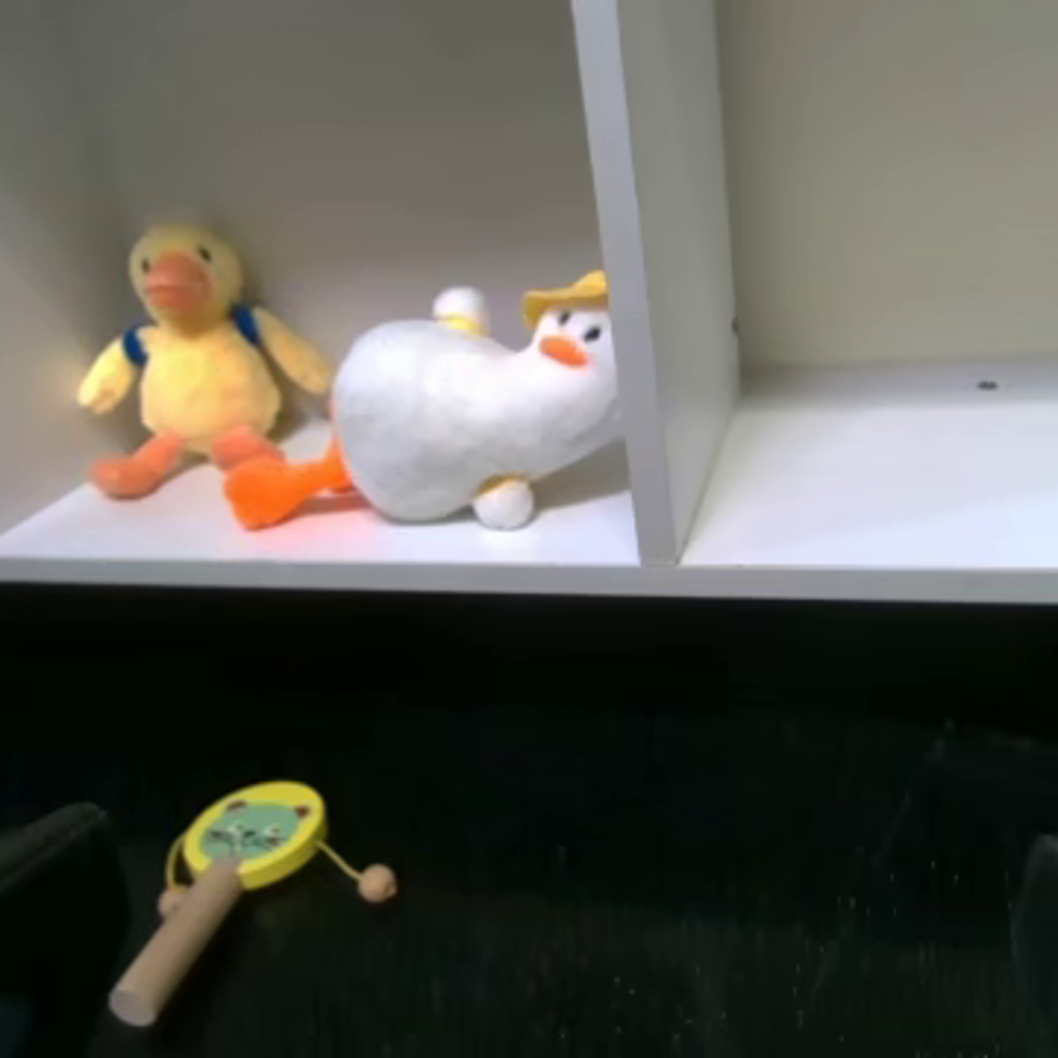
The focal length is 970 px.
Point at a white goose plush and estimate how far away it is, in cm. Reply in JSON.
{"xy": [465, 415], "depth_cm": 34.7}
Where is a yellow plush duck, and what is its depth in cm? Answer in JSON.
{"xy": [192, 351], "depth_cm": 45.7}
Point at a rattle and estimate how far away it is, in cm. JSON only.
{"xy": [251, 839], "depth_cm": 34.5}
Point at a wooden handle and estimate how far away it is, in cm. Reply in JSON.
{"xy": [148, 985], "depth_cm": 28.8}
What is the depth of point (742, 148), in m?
0.443
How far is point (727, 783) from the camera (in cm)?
35.6
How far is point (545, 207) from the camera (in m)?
0.458
